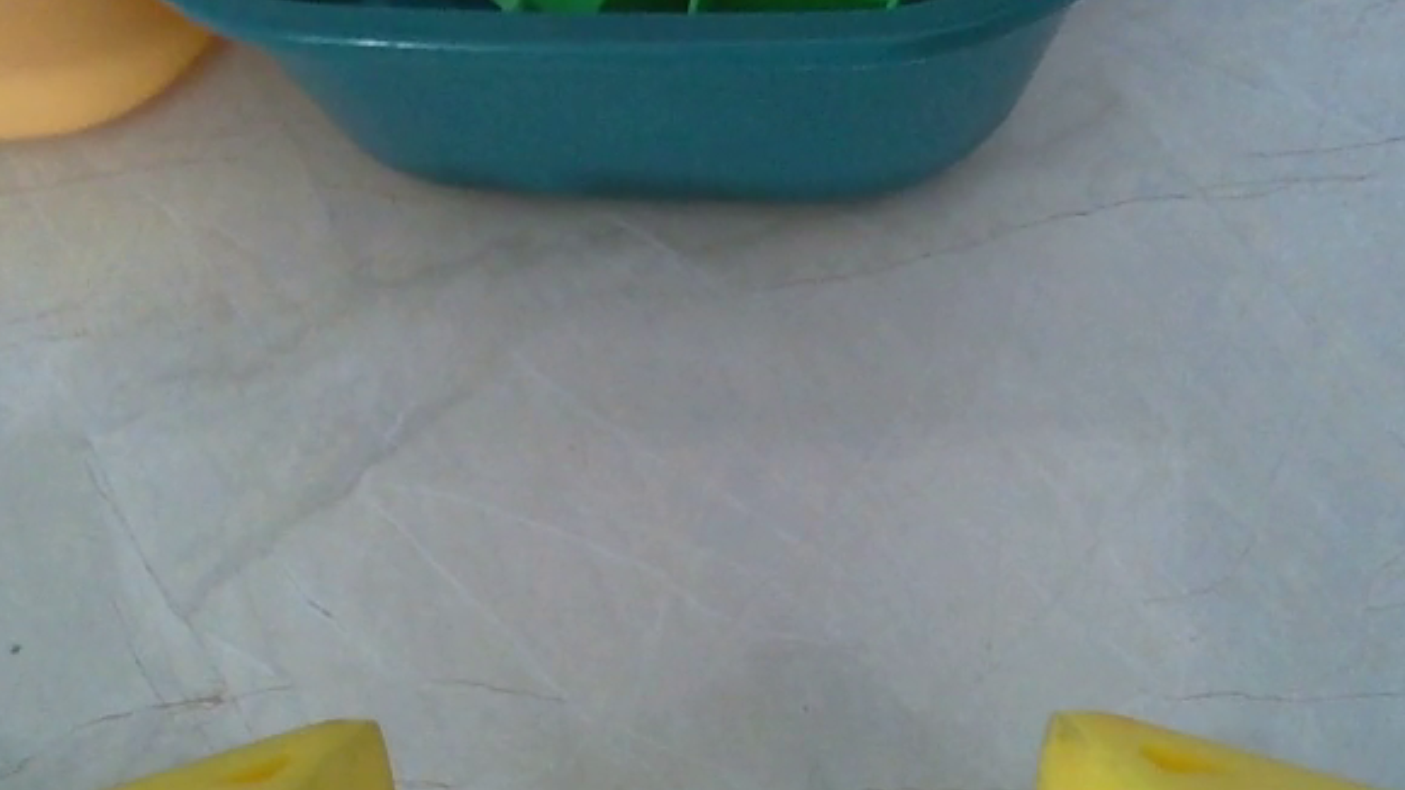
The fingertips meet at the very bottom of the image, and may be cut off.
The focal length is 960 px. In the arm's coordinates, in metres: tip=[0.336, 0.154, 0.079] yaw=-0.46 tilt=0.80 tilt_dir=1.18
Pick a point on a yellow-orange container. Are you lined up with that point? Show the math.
Yellow-orange container: pixel (54, 42)
Spot straight below the gripper: (738, 755)
Error right in the image ≈ -0.121 m
Error up in the image ≈ 0.123 m
Image right, in the arm's axes = (cos(yaw), sin(yaw)) = (cos(-0.46), sin(-0.46)) = (0.896, -0.444)
Image up, in the arm's axes = (-sin(yaw), cos(yaw)) = (0.444, 0.896)
Move = error right · image right + error up · image up = -0.121 · (0.896, -0.444) + 0.123 · (0.444, 0.896) = (-0.054, 0.164) m
Goal = tip + move = (0.336, 0.154) + (-0.054, 0.164) = (0.282, 0.318) m
Distance to move = √((-0.054)² + 0.164²) = 0.173 m
Lined up (within 0.02 m)? 0.173 ≥ 0.02, so no
